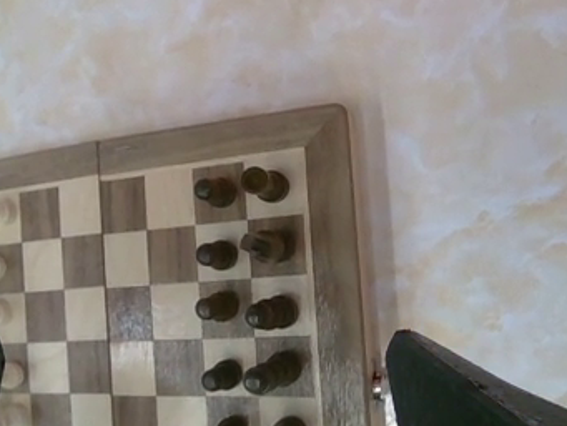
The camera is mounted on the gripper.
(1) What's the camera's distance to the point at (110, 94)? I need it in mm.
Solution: Its depth is about 402 mm.
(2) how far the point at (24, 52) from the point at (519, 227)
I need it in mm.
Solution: 323 mm
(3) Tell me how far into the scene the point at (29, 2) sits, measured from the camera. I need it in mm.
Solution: Close to 427 mm.
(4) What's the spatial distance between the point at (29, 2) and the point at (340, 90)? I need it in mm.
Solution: Around 223 mm, point to point.
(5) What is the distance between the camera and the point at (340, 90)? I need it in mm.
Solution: The depth is 360 mm.
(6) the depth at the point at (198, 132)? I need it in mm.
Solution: Its depth is about 354 mm.
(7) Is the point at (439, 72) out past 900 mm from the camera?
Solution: Nope
